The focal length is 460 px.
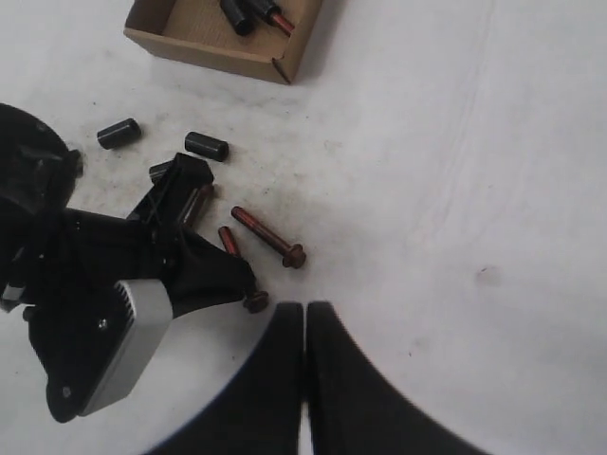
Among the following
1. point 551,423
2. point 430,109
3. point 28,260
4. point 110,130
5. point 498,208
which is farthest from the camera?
point 110,130

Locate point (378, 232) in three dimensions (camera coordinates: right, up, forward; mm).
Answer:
(55, -20, 341)

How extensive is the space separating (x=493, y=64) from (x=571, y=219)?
125 mm

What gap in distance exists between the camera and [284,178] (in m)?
0.374

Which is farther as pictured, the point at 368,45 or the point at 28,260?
the point at 368,45

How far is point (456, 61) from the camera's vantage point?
0.356m

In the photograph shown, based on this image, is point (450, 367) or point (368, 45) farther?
point (368, 45)

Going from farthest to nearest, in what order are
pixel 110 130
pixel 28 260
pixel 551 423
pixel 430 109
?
pixel 110 130 → pixel 430 109 → pixel 551 423 → pixel 28 260

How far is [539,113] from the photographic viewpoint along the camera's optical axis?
329 mm

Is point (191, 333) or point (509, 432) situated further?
point (191, 333)

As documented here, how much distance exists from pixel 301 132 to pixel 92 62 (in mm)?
237

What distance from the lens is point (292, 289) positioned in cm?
35.0

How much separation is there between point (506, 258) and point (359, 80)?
17.6 centimetres

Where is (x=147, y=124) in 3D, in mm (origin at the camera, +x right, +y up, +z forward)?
(-144, 74, 425)

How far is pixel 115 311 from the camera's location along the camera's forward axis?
0.203 metres

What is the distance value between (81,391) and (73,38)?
15.62 inches

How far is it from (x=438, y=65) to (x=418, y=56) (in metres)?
0.018

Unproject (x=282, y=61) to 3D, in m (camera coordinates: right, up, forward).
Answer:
(-0.018, 0.112, 0.359)

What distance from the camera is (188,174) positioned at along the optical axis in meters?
0.267

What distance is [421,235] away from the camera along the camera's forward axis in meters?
0.332

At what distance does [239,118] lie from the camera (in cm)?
39.9

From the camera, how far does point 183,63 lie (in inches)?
16.92
